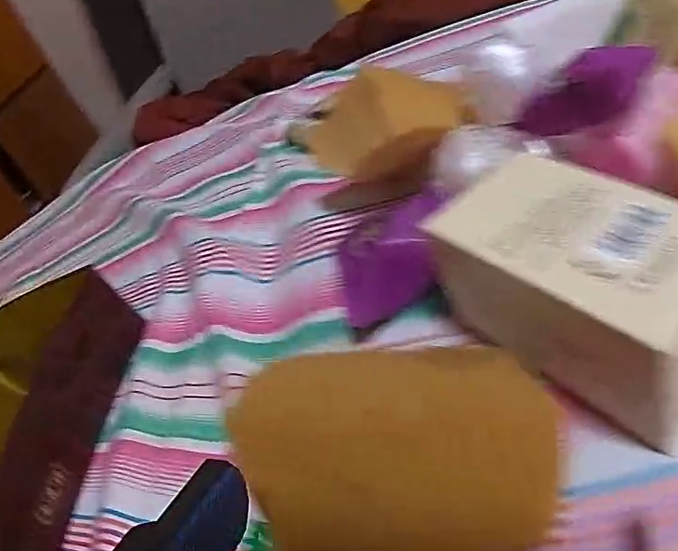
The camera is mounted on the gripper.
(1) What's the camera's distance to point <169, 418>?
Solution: 0.272 meters.
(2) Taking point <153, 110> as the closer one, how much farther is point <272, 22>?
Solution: 0.312 meters.
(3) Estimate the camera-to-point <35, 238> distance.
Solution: 0.676 meters.
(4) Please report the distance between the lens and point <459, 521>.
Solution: 0.143 meters.
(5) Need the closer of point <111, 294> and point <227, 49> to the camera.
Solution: Point <111, 294>.
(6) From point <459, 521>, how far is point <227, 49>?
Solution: 1.065 meters.
